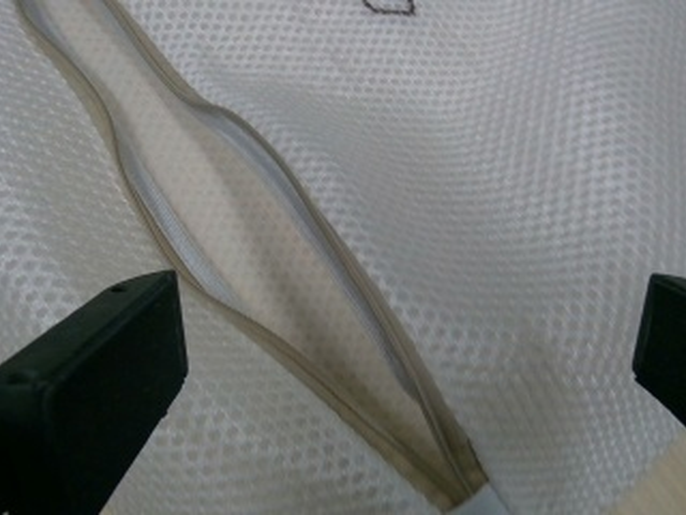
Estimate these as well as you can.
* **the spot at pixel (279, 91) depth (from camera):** 6.7 in
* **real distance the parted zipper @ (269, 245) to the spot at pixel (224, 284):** 0.8 in
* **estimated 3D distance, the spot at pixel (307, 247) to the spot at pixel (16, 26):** 5.3 in
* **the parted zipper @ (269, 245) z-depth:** 6.0 in
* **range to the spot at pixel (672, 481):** 5.6 in
